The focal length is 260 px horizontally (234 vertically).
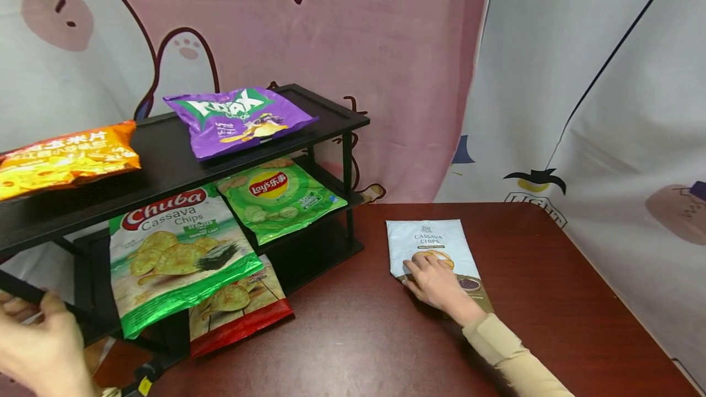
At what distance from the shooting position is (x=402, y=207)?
30.61 inches

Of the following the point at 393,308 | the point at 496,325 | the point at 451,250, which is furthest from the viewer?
the point at 451,250

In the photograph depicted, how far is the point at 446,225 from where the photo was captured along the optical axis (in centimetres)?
66.8

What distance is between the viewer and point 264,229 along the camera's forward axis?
42.7cm

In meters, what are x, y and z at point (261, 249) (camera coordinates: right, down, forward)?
(-0.138, 0.090, 0.425)

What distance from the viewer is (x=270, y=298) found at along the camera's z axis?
1.686ft

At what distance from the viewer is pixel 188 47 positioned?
0.430 meters

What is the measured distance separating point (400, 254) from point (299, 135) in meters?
0.400

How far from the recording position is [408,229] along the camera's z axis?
2.175ft

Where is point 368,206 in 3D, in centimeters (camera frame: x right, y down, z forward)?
(7.0, 2.1, 78.6)

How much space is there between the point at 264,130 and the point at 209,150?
76 mm

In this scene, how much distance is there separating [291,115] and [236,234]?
9.18 inches

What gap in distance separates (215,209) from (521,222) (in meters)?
0.756

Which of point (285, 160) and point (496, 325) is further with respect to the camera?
point (285, 160)

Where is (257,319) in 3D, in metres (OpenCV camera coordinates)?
(-0.165, 0.247, 0.484)

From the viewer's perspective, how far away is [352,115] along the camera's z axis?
389mm

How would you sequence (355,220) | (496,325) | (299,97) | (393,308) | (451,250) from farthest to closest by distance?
(355,220) > (451,250) > (393,308) > (299,97) > (496,325)

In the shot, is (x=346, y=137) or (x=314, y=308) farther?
(x=314, y=308)

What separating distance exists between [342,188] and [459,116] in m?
0.295

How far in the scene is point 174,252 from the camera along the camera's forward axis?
401 millimetres

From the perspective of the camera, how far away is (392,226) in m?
0.677

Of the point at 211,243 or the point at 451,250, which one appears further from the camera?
the point at 451,250

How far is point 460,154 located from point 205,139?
54.5 centimetres
